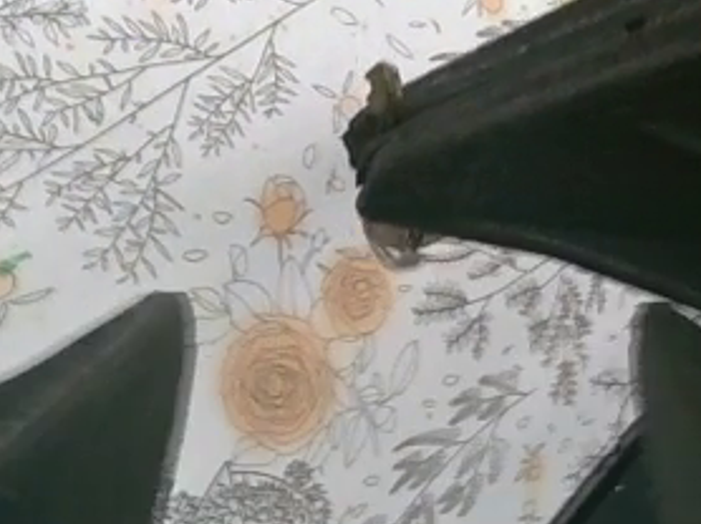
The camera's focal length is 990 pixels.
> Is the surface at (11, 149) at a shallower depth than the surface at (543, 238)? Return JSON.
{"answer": false}
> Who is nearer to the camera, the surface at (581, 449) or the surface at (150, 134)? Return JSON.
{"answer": "surface at (150, 134)"}
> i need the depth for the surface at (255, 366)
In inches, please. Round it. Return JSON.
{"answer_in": 12}
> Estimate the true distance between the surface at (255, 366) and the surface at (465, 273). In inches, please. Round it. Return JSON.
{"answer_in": 4}
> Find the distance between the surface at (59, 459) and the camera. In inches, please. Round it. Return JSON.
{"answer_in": 4}
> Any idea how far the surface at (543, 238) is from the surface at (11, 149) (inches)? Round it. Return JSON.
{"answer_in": 7}
